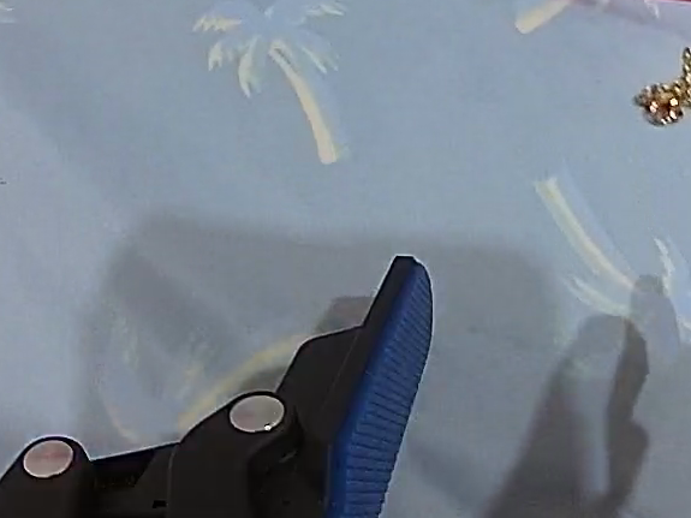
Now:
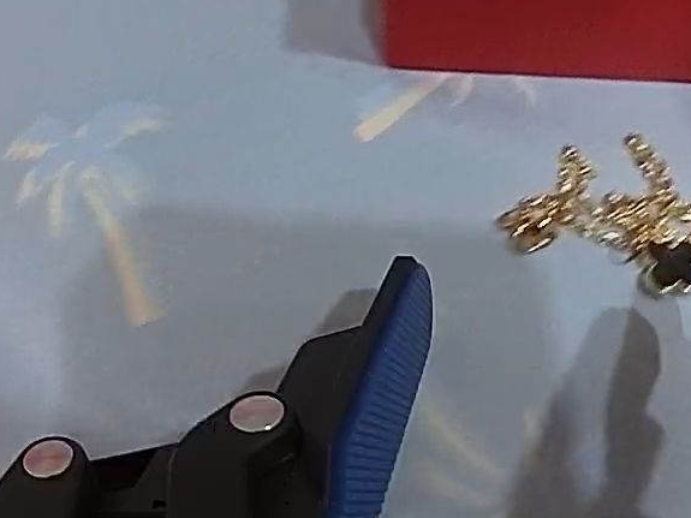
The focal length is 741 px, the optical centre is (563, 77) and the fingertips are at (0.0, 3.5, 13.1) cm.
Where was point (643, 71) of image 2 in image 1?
out of view
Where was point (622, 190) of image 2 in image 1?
out of view
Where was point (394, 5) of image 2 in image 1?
out of view
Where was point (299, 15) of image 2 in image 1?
out of view
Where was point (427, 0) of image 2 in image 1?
out of view
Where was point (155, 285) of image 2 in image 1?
[343, 131]
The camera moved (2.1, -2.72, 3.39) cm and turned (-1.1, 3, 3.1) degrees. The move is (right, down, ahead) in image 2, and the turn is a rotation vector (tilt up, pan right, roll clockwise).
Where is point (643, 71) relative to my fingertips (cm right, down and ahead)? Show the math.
Same point in image 1: out of view, so can't triangulate
Estimated depth ≈ 17.4 cm
Right of the camera = (x - centre x) × depth / focal length = (643 - 563) × 17.4 / 741 = 1.9 cm
Down from the camera = (y - centre y) × depth / focal length = (71 - 77) × 17.4 / 741 = -0.1 cm
Offset = (right, down, depth) - fingertips = (1.9, -0.1, 17.4) - (0.0, 3.5, 13.1) = (1.9, -3.6, 4.3) cm
Would the fingertips close on that exact spot? no
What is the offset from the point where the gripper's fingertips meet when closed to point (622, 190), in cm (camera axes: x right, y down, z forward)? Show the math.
Same point in image 1: out of view, so can't triangulate
Estimated depth ≈ 15.6 cm
Right of the camera = (x - centre x) × depth / focal length = (622 - 563) × 15.6 / 741 = 1.2 cm
Down from the camera = (y - centre y) × depth / focal length = (190 - 77) × 15.6 / 741 = 2.4 cm
Offset = (right, down, depth) - fingertips = (1.2, 2.4, 15.6) - (0.0, 3.5, 13.1) = (1.2, -1.1, 2.5) cm
Would the fingertips close on that exact spot? no
